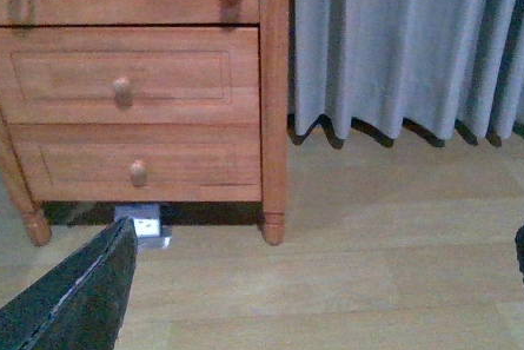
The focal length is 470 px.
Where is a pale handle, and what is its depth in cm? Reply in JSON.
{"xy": [121, 86], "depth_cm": 67.0}
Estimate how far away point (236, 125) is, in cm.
71.1
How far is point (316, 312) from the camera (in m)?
0.73
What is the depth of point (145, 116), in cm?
68.9
